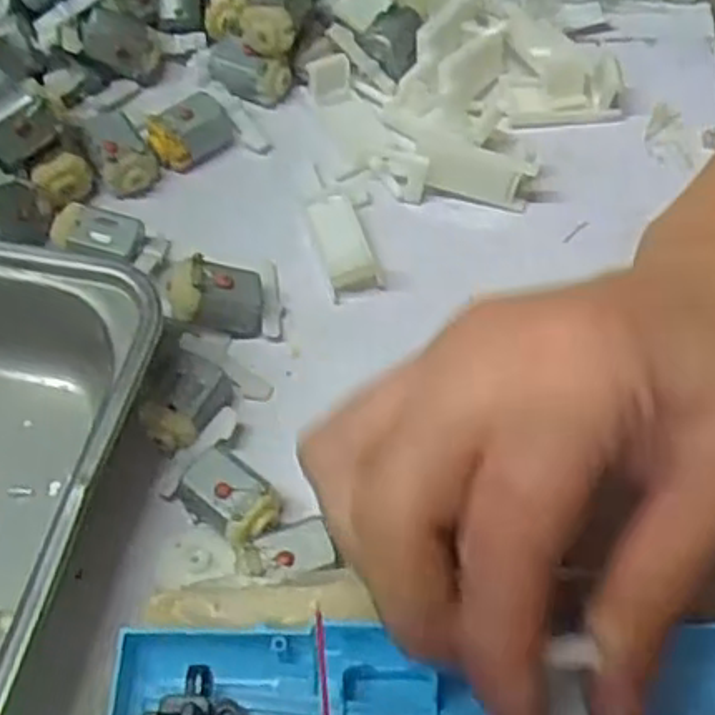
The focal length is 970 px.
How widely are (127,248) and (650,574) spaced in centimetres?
19.7

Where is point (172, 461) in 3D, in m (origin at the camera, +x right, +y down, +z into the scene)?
(-0.055, 0.031, 0.286)

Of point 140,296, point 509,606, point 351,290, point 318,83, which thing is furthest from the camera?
point 318,83

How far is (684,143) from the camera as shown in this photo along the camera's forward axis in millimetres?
346

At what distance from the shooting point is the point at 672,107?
13.93 inches

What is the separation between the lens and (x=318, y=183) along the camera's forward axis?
1.115 feet

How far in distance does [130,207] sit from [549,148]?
14.9 cm

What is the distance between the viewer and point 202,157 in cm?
34.6

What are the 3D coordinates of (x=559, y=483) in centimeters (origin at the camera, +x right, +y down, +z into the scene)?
(3.9, 2.4, 18.6)

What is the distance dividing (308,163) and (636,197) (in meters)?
0.115

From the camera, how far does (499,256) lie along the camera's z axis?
1.066ft

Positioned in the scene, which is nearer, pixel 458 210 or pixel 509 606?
pixel 509 606

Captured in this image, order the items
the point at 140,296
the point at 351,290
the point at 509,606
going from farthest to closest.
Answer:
1. the point at 351,290
2. the point at 140,296
3. the point at 509,606

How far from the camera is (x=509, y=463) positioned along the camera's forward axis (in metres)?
0.189

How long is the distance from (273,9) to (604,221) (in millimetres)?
136

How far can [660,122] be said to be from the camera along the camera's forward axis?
350 mm

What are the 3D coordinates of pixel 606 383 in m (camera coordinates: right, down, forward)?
(0.049, 0.005, 0.190)

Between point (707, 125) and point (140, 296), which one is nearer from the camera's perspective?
point (140, 296)

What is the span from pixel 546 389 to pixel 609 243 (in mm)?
147

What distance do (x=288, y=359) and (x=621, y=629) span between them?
0.146 meters

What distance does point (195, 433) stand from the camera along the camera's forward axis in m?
0.282

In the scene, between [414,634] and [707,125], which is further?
[707,125]

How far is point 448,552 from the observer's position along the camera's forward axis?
197mm
